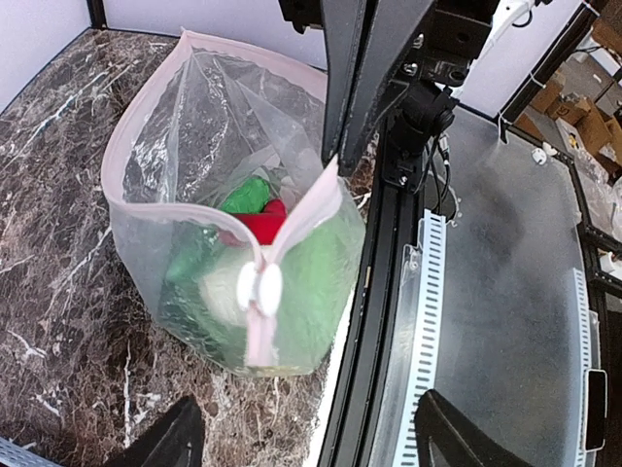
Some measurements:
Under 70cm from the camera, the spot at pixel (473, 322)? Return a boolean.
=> True
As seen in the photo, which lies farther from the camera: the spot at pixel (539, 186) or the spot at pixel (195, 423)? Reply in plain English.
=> The spot at pixel (539, 186) is farther.
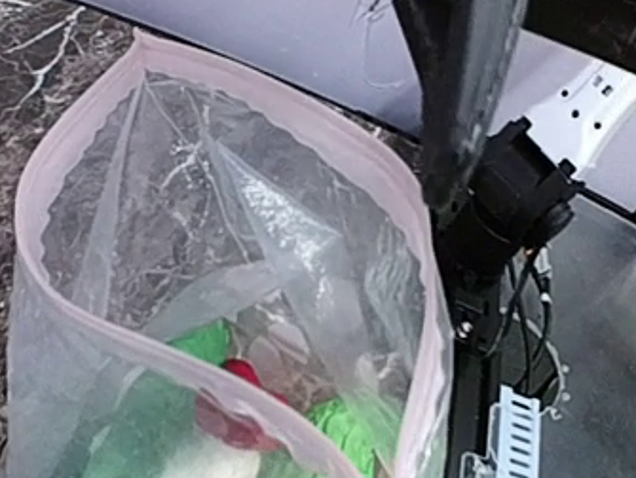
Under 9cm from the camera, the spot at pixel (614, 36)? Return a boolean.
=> False
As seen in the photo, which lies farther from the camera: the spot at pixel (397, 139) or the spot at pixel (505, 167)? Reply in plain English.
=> The spot at pixel (397, 139) is farther.
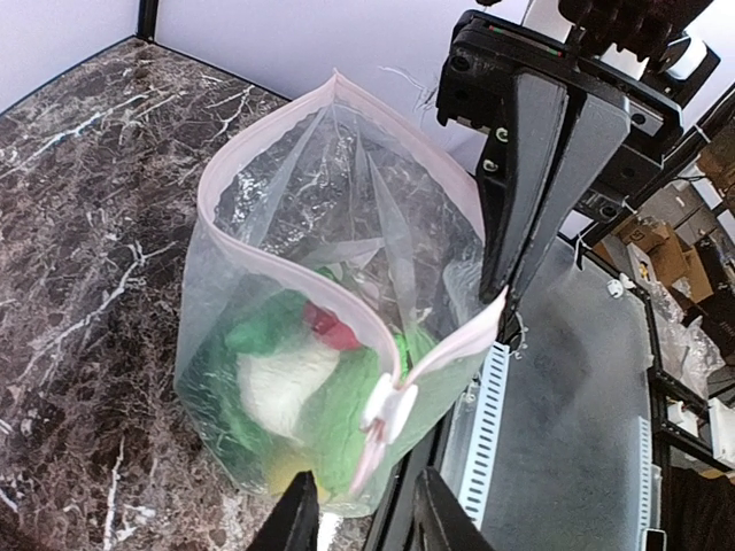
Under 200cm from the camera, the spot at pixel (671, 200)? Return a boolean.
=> False
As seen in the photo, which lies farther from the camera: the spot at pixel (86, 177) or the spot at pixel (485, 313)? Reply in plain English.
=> The spot at pixel (86, 177) is farther.
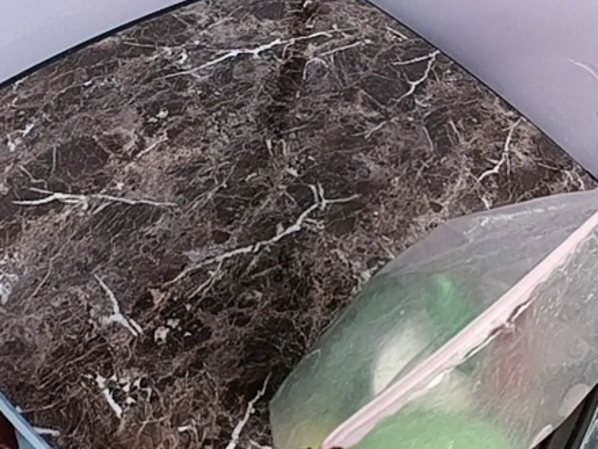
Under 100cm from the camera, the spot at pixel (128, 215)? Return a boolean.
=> True
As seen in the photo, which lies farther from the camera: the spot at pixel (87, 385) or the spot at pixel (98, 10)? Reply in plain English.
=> The spot at pixel (98, 10) is farther.
